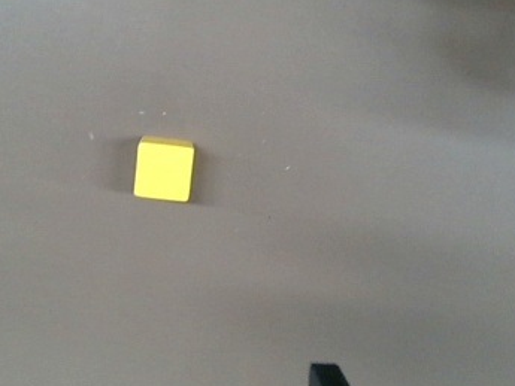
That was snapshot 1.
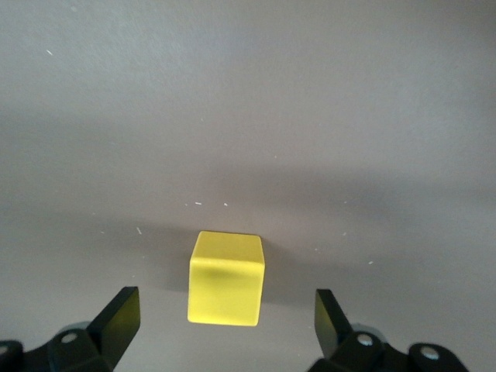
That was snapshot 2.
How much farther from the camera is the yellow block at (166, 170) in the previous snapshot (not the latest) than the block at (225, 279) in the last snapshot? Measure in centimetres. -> 31
